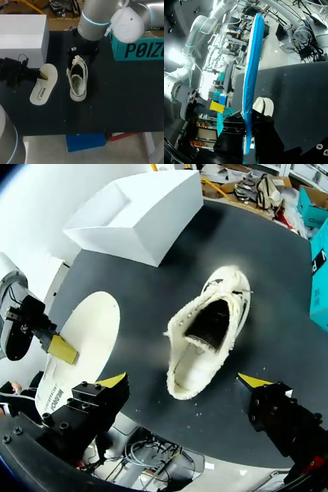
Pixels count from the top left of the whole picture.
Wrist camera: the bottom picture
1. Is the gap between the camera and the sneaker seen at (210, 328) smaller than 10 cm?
no
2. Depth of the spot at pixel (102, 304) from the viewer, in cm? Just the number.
16.9
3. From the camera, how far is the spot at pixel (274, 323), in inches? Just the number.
9.3
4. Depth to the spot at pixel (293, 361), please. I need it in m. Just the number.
0.209
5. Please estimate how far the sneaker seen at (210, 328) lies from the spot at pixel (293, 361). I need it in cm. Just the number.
21.3
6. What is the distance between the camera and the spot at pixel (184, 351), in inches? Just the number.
10.1
